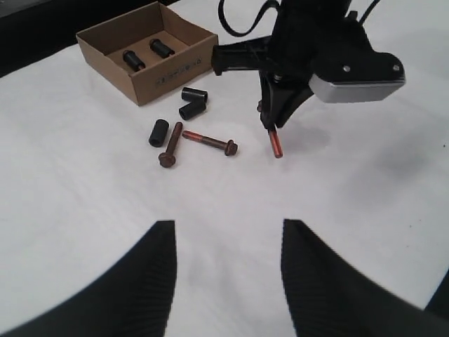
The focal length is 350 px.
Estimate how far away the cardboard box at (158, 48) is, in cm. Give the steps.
True span ≈ 16.6 cm
Opposite edges: (100, 72), (206, 30)
Span in pixels = √((206 − 100)² + (72 − 30)²) = 114 px
Depth = focal length × true span ÷ span in pixels = 350 × 16.6 ÷ 114 = 51.0 cm
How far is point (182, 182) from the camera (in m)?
0.392
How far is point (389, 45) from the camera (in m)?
0.587
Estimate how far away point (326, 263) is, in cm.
8.7
